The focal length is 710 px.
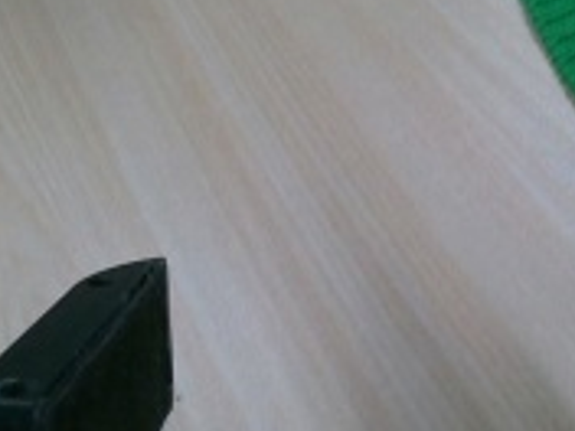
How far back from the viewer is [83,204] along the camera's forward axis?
19.5 cm

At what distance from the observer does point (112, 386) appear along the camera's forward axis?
77mm

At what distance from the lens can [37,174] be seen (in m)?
0.20

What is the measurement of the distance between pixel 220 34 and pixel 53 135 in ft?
0.18

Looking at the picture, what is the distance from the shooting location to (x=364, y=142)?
175 millimetres

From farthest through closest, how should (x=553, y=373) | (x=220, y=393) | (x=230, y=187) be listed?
1. (x=230, y=187)
2. (x=220, y=393)
3. (x=553, y=373)

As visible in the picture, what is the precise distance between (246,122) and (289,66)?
1.9 centimetres

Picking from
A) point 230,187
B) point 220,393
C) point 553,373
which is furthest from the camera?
point 230,187

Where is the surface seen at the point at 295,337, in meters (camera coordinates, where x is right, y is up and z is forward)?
(0.002, -0.028, 0.159)

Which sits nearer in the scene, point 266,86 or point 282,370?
point 282,370

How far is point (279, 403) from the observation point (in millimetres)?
154

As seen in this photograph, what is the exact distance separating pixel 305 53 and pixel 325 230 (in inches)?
2.08

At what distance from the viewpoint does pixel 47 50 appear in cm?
22.5

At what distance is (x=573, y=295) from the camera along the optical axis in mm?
143

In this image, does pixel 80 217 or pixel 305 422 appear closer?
pixel 305 422

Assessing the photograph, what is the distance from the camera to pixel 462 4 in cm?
18.3

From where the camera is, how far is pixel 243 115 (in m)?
0.19

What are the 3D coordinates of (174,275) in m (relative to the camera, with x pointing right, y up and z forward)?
(-0.027, -0.015, 0.177)

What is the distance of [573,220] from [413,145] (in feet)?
0.14

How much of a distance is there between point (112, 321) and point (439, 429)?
0.09m

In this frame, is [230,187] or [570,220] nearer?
[570,220]

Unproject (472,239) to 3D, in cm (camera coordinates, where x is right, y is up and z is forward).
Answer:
(4.1, -0.6, 15.6)

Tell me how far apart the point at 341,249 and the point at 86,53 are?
106 millimetres
